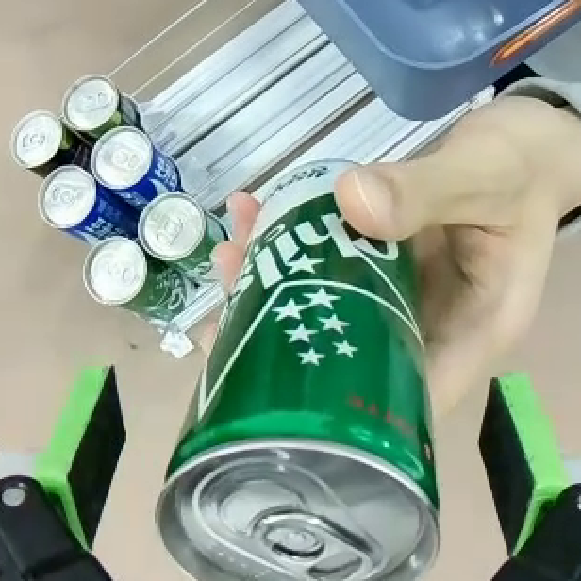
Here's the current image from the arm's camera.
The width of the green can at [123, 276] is 4.1 cm.
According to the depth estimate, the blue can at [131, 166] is 51.7 cm from the camera.
